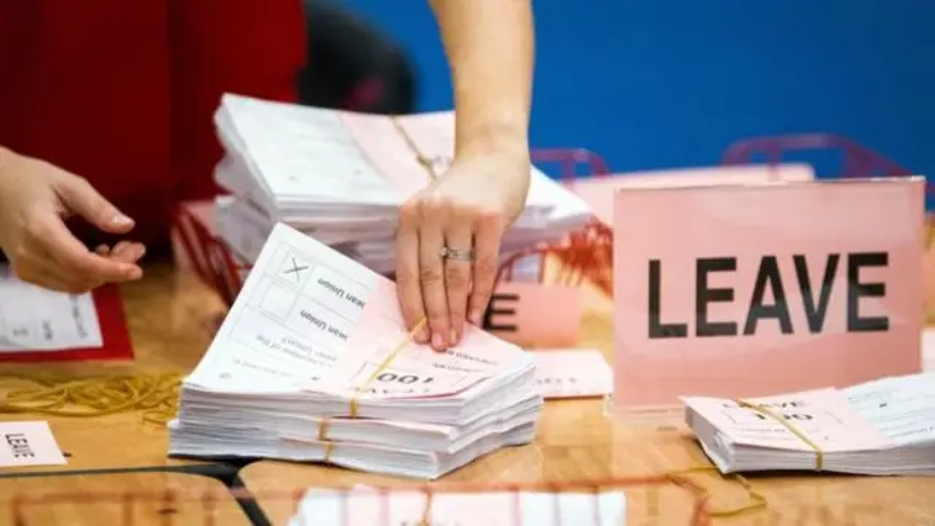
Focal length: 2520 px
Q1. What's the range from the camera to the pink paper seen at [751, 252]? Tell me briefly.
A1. Looks like 5.3 ft.

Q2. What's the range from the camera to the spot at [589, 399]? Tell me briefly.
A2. Looks like 5.5 ft.

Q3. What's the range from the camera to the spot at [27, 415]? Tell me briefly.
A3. Looks like 5.3 ft.

